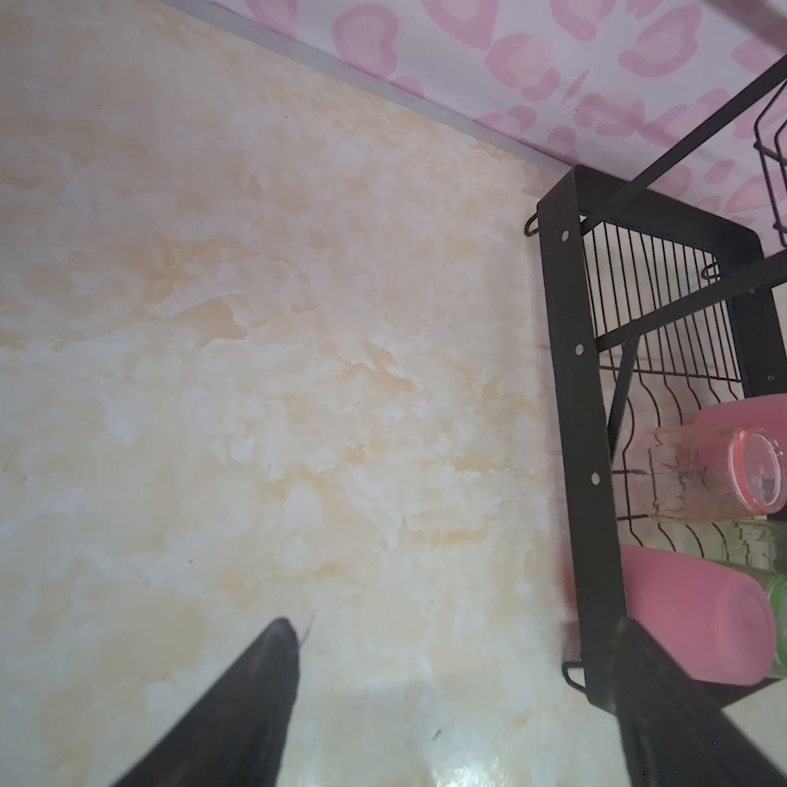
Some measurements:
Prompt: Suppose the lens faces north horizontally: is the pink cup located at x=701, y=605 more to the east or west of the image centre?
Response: east

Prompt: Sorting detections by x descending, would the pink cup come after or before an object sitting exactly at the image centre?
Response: before

